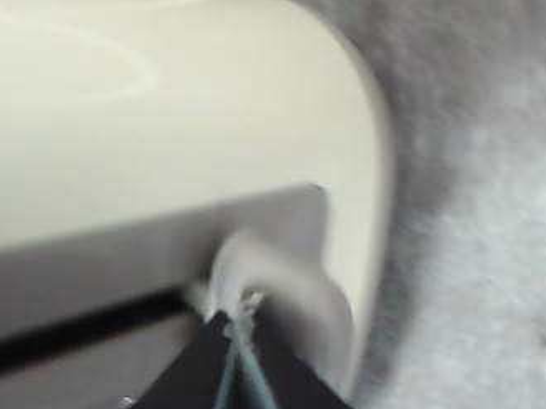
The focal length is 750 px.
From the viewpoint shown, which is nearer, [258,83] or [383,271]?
[258,83]

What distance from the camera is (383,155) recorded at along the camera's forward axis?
7.35 inches

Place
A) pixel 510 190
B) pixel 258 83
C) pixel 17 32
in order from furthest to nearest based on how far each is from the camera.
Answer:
pixel 510 190
pixel 258 83
pixel 17 32

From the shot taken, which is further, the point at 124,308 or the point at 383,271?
the point at 383,271

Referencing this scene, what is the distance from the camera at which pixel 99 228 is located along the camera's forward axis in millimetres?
123

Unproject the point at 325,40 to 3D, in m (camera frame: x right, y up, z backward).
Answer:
(0.013, 0.040, -0.183)

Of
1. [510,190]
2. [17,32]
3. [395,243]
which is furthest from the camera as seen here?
[395,243]

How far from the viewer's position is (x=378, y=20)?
0.201m

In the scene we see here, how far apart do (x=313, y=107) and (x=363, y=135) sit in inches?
0.70

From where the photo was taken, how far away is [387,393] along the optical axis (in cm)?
22.3

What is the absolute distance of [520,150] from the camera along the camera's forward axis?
0.182 meters

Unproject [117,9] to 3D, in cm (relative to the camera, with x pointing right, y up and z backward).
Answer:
(-3.3, 4.2, -15.7)

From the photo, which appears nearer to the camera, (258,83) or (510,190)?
(258,83)

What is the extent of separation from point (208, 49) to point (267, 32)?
21 mm

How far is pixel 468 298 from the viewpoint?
0.199 metres

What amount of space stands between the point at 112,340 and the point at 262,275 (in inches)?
1.15

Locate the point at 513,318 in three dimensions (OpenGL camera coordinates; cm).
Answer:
(6.0, -2.9, -19.2)

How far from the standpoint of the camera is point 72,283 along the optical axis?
4.83 inches

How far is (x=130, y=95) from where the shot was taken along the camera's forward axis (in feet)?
0.440

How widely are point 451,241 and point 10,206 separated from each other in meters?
0.123

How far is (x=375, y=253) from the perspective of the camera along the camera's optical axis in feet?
0.618

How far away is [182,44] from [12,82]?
0.042 m
